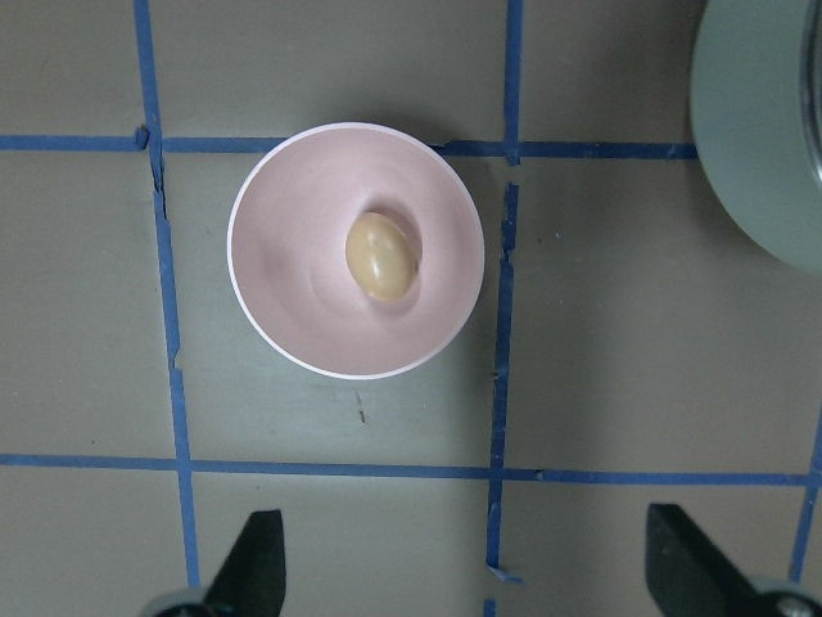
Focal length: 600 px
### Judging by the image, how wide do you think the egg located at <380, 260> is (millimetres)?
49 millimetres wide.

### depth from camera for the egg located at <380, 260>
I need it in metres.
It's about 0.332 metres away.

